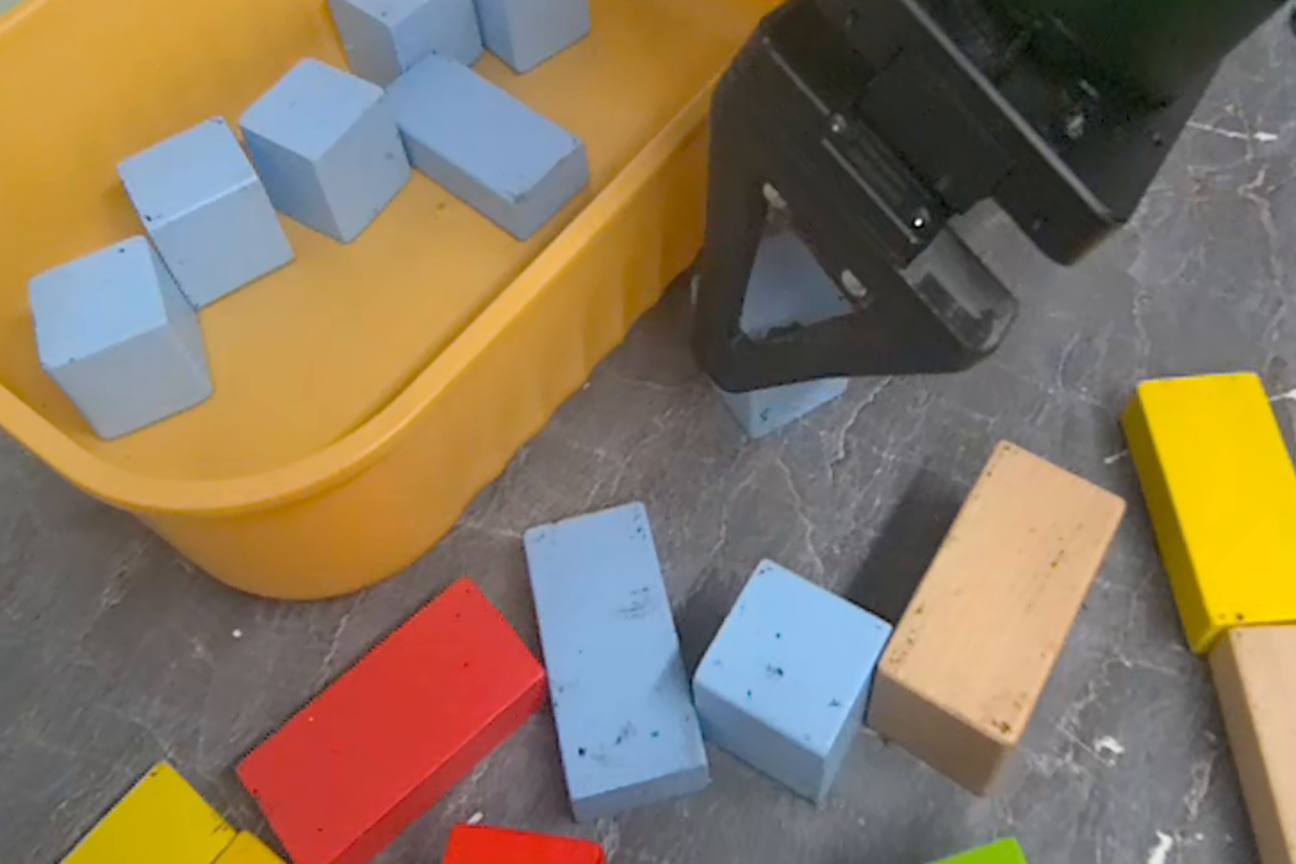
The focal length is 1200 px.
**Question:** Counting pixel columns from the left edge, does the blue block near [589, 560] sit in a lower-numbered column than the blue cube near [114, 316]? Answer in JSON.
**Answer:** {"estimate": "no"}

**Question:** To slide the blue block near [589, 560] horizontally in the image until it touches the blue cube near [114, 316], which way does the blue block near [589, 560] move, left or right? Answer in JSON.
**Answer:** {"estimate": "left"}

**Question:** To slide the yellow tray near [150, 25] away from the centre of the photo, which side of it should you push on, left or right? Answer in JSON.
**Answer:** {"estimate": "right"}

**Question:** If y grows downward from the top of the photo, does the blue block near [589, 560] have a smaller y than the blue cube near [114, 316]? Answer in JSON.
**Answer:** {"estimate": "no"}

